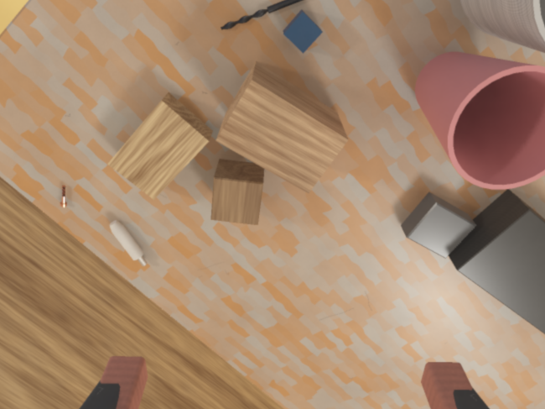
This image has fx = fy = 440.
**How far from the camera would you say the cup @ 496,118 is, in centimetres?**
around 31.1 centimeters

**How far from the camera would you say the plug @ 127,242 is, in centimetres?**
around 39.9 centimeters

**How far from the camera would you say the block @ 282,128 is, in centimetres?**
around 29.3 centimeters

